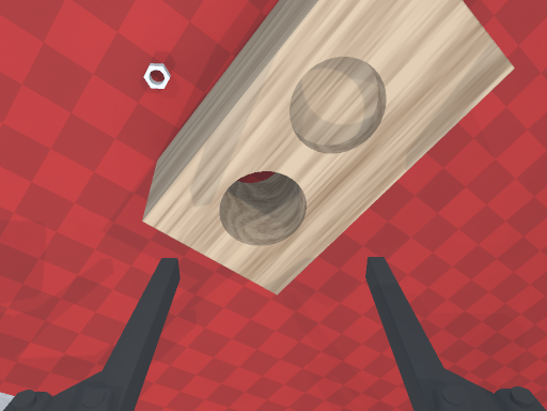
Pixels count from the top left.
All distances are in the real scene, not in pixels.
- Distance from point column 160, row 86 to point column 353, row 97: 8.6 centimeters
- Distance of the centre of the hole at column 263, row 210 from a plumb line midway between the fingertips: 1.0 centimeters
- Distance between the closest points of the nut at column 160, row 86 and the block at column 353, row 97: 1.7 centimeters
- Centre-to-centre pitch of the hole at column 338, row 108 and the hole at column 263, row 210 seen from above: 4.9 centimeters
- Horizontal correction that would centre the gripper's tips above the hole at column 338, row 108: 5.7 centimeters
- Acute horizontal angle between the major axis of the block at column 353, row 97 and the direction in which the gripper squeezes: 49°
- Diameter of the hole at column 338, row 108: 3.5 centimeters
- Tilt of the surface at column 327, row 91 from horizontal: 0°
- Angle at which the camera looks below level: 57°
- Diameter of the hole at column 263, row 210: 3.5 centimeters
